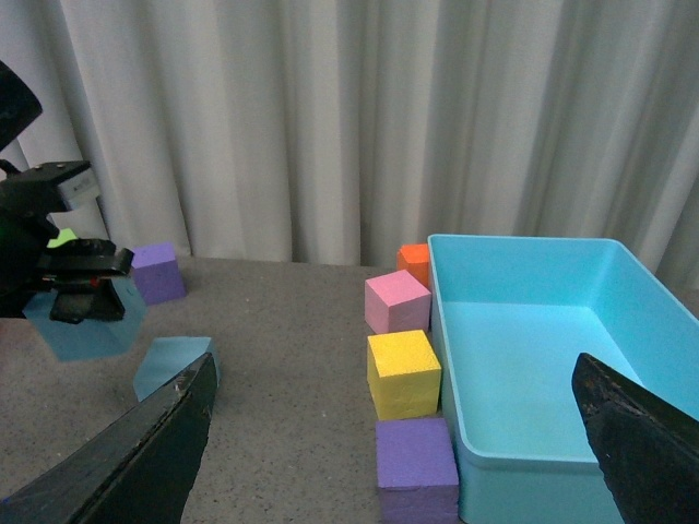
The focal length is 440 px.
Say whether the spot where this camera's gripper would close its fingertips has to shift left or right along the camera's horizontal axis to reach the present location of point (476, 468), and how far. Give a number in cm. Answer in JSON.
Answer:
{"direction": "right", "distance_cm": 7.8}

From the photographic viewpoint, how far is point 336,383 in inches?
18.81

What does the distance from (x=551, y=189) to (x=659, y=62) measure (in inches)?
7.98

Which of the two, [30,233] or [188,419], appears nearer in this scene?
[188,419]

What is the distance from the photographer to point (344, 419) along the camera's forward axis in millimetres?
435

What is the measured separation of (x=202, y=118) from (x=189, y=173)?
0.095m

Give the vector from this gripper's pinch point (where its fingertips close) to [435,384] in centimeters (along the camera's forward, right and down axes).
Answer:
(31.2, 7.3, 8.9)

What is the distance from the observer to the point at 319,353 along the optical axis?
1.707 ft

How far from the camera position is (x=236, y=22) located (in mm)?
529

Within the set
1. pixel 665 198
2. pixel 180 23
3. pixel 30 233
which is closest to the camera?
pixel 30 233

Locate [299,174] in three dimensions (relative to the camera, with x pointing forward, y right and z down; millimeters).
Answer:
(666, -77, -143)

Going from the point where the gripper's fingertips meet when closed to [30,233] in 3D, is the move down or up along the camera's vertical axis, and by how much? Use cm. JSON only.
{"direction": "up", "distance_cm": 4.6}

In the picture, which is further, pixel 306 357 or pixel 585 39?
pixel 585 39

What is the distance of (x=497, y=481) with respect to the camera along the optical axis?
0.297m

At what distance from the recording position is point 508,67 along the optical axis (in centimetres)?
56.7

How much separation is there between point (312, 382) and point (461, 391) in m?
0.161

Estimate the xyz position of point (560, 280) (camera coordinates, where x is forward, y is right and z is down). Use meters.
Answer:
(0.584, 0.284, 0.017)

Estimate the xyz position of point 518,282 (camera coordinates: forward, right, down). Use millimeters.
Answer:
(589, 228, 20)

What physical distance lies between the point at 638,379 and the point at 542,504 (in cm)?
25.3

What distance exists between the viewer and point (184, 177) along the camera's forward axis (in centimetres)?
67.2

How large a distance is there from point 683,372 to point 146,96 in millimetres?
706

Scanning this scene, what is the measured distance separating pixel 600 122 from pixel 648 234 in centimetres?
17.9

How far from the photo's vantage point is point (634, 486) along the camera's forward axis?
0.081m

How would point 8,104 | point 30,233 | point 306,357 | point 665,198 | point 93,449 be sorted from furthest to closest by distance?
point 665,198, point 306,357, point 30,233, point 8,104, point 93,449

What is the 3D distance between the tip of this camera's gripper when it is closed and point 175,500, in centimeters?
5.0

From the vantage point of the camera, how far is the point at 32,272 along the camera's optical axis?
30.2 centimetres

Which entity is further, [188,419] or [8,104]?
[8,104]
